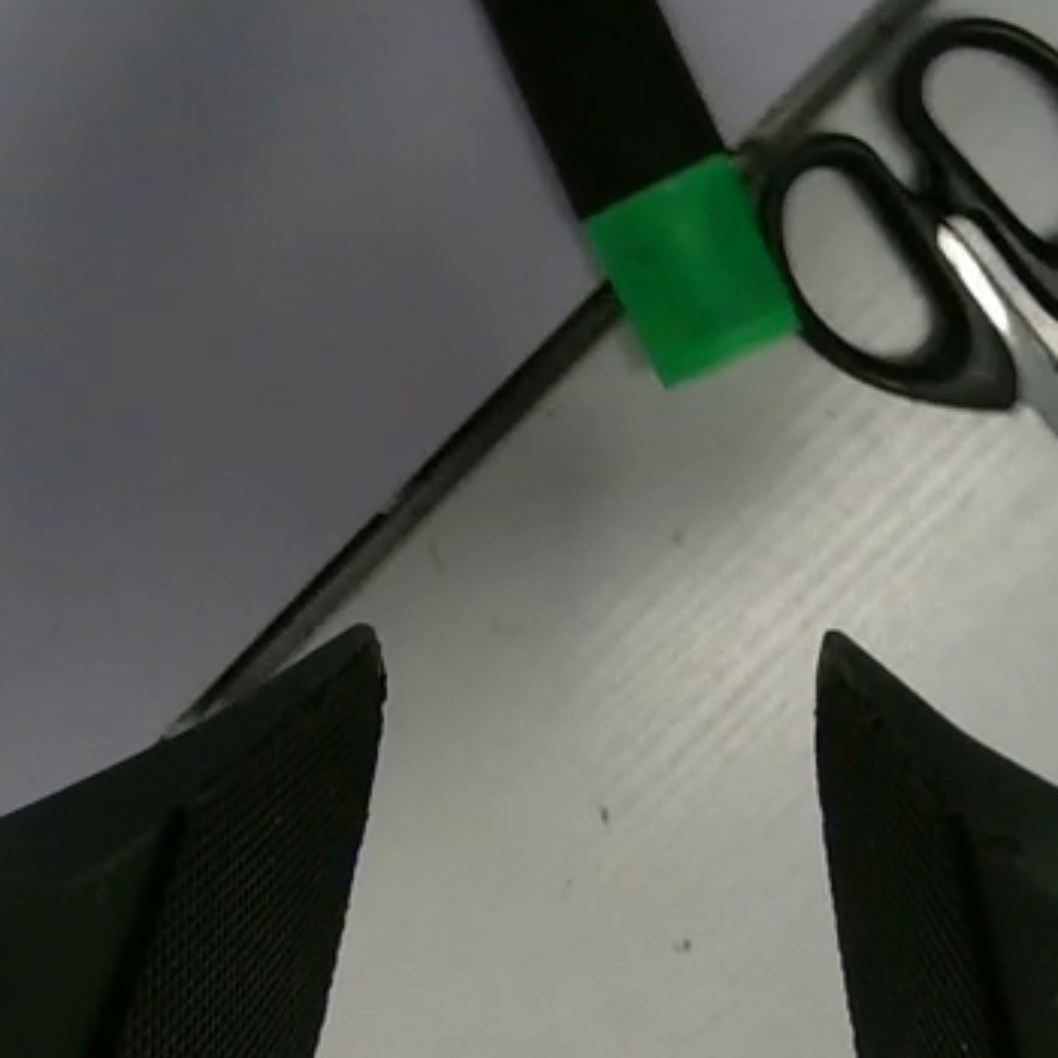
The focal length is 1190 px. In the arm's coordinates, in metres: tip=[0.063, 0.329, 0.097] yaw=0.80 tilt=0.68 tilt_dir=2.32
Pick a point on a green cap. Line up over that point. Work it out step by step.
Green cap: pixel (681, 249)
Spot straight below the gripper: (595, 524)
Error right in the picture ~ 0.013 m
Error up in the picture ~ 0.051 m
Picture right, in the arm's axes = (cos(yaw), sin(yaw)) = (cos(0.80), sin(0.80)) = (0.697, 0.717)
Picture up, in the arm's axes = (-sin(yaw), cos(yaw)) = (-0.717, 0.697)
Move = error right * picture right + error up * picture up = 0.013 * (0.697, 0.717) + 0.051 * (-0.717, 0.697) = (-0.028, 0.045) m
Goal = tip + move = (0.063, 0.329) + (-0.028, 0.045) = (0.035, 0.374) m
Length of the move = sqrt((-0.028)**2 + 0.045**2) = 0.053 m
Lined up already (within 0.02 m)? 0.053 >= 0.02, so no
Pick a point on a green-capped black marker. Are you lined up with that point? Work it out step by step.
Green-capped black marker: pixel (593, 52)
Spot straight below the gripper: (595, 524)
Error right in the picture ~ -0.002 m
Error up in the picture ~ 0.082 m
Picture right, in the arm's axes = (cos(yaw), sin(yaw)) = (cos(0.80), sin(0.80)) = (0.697, 0.717)
Picture up, in the arm's axes = (-sin(yaw), cos(yaw)) = (-0.717, 0.697)
Move = error right * picture right + error up * picture up = -0.002 * (0.697, 0.717) + 0.082 * (-0.717, 0.697) = (-0.060, 0.056) m
Goal = tip + move = (0.063, 0.329) + (-0.060, 0.056) = (0.003, 0.385) m
Length of the move = sqrt((-0.060)**2 + 0.056**2) = 0.082 m
Lined up (within 0.02 m)? 0.082 >= 0.02, so no
